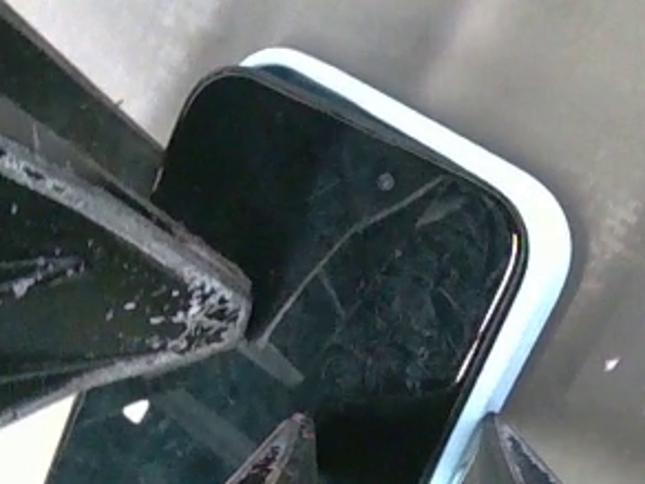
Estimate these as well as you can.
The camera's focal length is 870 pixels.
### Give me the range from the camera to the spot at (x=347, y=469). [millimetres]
approx. 150 millimetres

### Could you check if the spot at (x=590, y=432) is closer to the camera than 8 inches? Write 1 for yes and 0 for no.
1

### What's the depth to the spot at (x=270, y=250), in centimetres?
approx. 15.7 centimetres

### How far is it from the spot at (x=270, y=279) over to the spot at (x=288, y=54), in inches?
approx. 1.7 inches

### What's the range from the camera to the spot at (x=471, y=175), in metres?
approx. 0.139 metres

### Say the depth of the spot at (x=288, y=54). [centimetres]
approx. 17.0 centimetres

